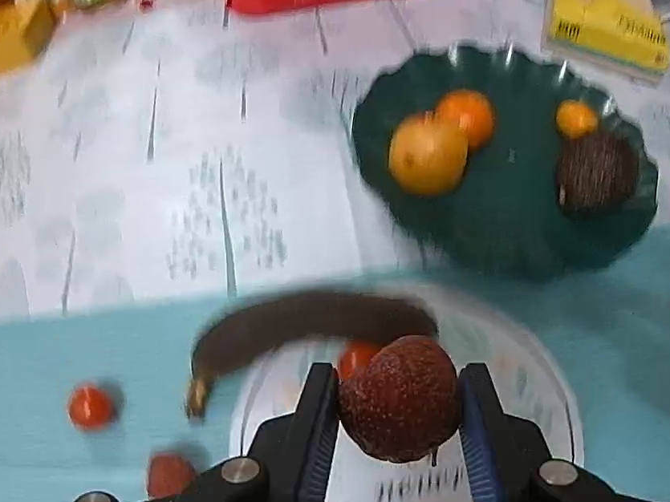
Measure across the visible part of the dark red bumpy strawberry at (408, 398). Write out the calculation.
Real size: about 3.0 cm
Edge pixels: (345, 430), (457, 374)
Size in pixels = sqrt((457 - 345)^2 + (430 - 374)^2) = 125 px
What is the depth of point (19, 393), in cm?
25.3
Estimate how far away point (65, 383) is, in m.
0.26
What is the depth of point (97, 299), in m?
0.29
